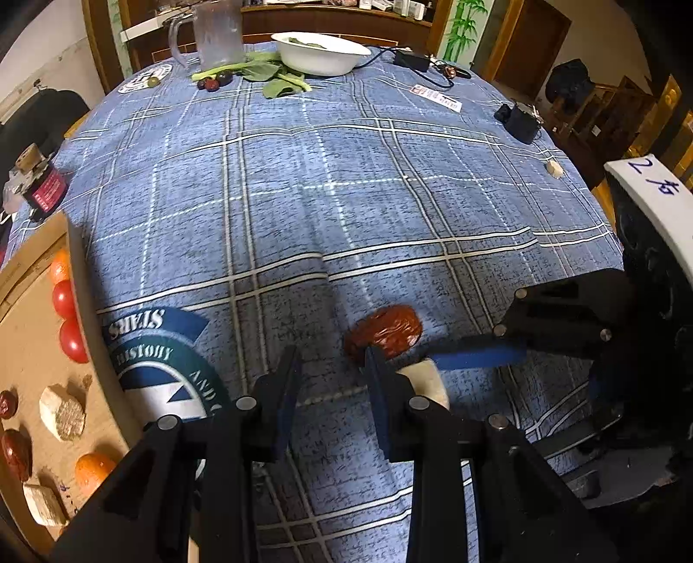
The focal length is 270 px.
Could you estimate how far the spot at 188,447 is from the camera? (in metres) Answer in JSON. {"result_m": 0.060}
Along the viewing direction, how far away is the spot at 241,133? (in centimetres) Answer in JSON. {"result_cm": 22.7}
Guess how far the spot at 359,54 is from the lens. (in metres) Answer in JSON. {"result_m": 0.271}
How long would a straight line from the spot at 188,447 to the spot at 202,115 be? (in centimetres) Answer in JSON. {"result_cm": 33.2}
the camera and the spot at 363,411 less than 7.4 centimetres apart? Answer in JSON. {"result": false}
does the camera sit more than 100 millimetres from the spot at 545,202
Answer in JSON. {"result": true}
